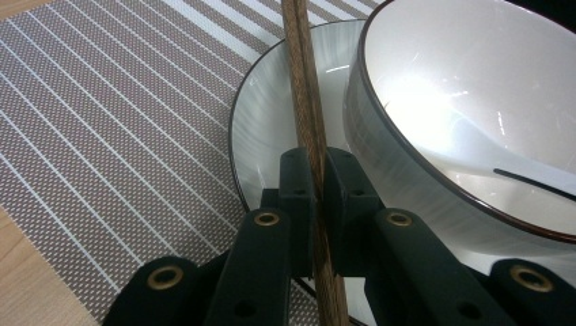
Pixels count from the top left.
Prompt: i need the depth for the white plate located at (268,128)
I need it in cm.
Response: 15.6 cm

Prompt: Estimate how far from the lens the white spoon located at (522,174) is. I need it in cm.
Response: 10.3 cm

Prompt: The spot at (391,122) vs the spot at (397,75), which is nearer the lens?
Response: the spot at (391,122)

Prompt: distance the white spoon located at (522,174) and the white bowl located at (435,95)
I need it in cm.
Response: 6.0 cm

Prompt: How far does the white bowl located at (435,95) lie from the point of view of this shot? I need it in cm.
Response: 14.8 cm

